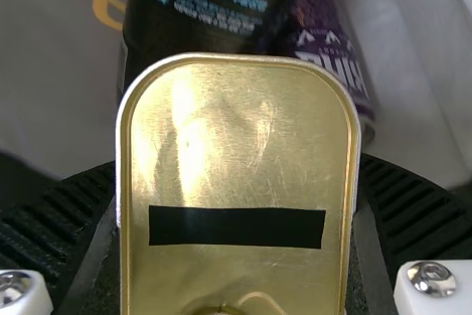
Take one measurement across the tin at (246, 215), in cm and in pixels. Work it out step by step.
True span: about 5.5 cm
Opposite edges: (118, 215), (351, 215)
Span in pixels = 351 - 118 = 233 px
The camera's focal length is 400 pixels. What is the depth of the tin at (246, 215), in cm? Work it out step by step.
Distance = focal length * true span / span in pixels = 400 * 5.5 / 233 = 9.4 cm
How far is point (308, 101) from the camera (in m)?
0.093
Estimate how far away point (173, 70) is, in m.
0.091
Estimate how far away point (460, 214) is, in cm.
8.5
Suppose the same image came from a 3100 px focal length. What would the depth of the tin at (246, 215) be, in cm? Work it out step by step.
Distance = focal length * true span / span in pixels = 3100 * 5.5 / 233 = 73.2 cm
